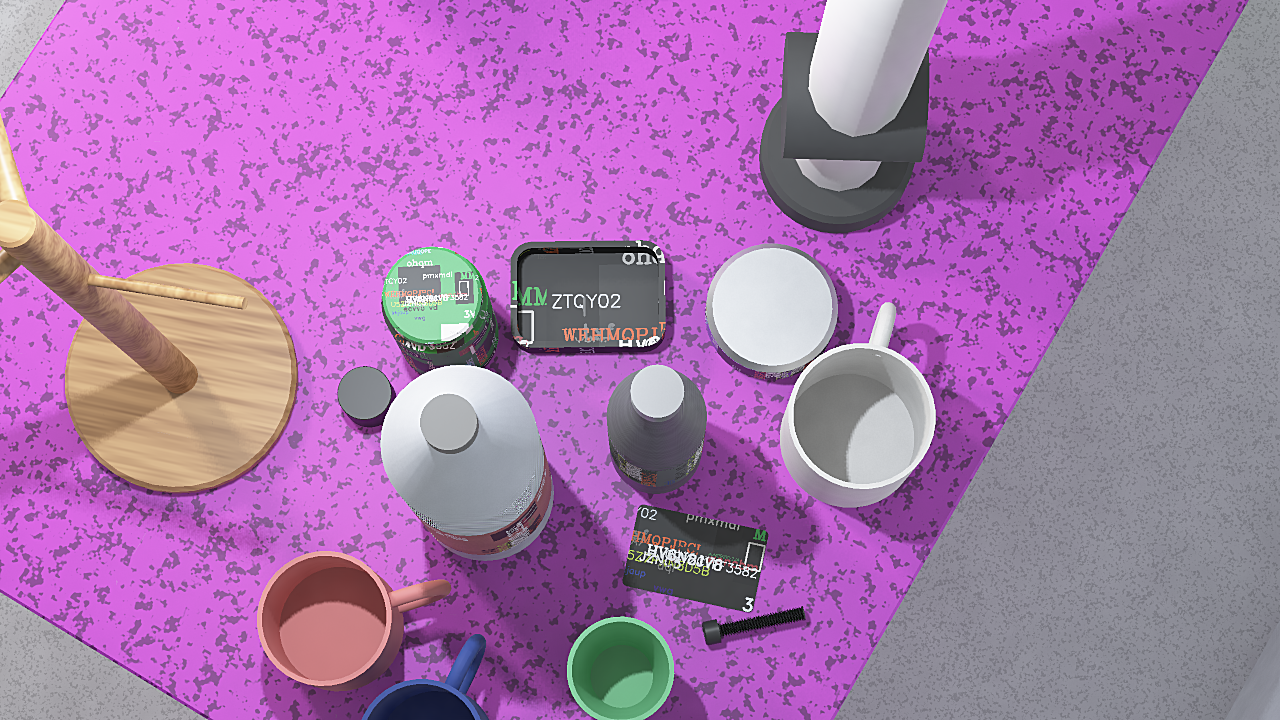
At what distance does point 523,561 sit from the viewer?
5.281ft

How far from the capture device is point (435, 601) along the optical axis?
1580 millimetres

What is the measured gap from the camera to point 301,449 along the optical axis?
1623mm

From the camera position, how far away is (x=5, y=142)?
3.974 feet

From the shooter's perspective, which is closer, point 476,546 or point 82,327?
point 476,546

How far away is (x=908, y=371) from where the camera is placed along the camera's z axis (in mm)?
1542

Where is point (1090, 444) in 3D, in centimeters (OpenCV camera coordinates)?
(41.7, 7.8, 231.0)

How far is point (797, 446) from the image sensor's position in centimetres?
152.2

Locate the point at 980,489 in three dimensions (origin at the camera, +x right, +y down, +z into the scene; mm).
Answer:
(314, 120, 2303)

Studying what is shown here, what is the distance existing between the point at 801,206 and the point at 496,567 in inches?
12.02

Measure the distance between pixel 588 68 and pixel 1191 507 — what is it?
897mm

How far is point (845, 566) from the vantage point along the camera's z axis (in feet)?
5.277

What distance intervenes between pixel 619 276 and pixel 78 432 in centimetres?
36.5

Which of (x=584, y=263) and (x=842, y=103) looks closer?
(x=842, y=103)

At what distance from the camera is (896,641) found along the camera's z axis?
2.279 meters

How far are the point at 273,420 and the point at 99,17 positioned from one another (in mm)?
303

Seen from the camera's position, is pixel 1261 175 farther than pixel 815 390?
Yes
